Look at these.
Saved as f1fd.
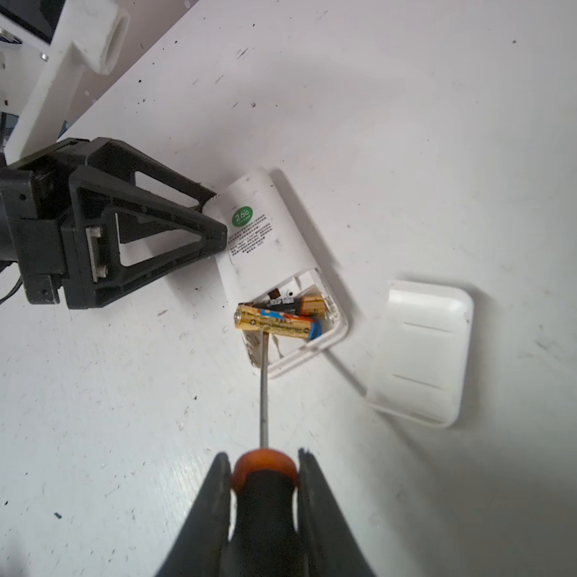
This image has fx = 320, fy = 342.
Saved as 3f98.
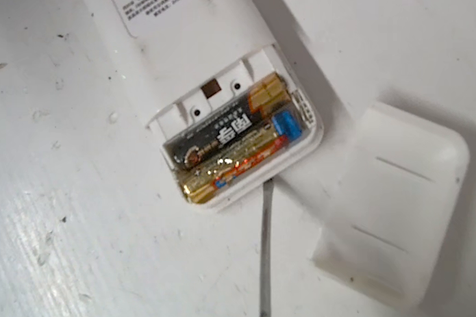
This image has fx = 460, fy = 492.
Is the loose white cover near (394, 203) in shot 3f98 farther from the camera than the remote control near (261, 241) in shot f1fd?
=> No
